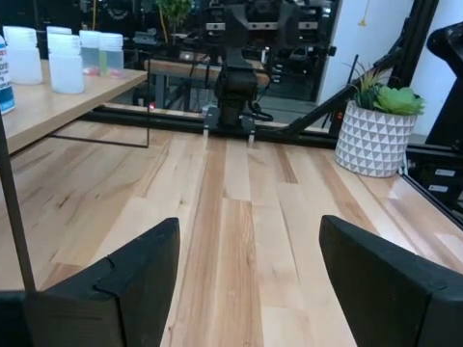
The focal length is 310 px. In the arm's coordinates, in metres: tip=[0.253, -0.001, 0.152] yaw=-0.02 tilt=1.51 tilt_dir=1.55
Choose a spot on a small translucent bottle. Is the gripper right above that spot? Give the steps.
Small translucent bottle: at (112, 40)
Where the gripper would land: below the image
Error right in the image ≈ -0.177 m
Error up in the image ≈ 0.396 m
Image right, in the arm's axes = (cos(yaw), sin(yaw)) = (cos(-0.02), sin(-0.02)) = (1.000, -0.020)
Image up, in the arm's axes = (-sin(yaw), cos(yaw)) = (0.020, 1.000)
Move = error right · image right + error up · image up = -0.177 · (1.000, -0.020) + 0.396 · (0.020, 1.000) = (-0.169, 0.400) m
Target = tip + move = (0.253, -0.001) + (-0.169, 0.400) = (0.084, 0.399) m
Distance to move = √((-0.169)² + 0.400²) = 0.434 m
Lined up (within 0.02 m)? 0.434 ≥ 0.02, so no
